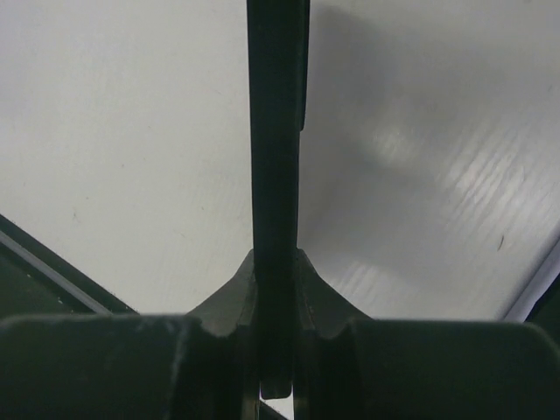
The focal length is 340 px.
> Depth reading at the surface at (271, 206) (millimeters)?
89
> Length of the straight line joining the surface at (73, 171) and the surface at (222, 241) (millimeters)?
130
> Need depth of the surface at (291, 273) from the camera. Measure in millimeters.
99
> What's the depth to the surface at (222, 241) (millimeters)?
215
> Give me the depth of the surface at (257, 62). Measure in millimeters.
73
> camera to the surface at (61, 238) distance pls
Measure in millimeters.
269
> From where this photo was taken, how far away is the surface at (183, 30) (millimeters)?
195
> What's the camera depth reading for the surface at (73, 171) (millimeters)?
249
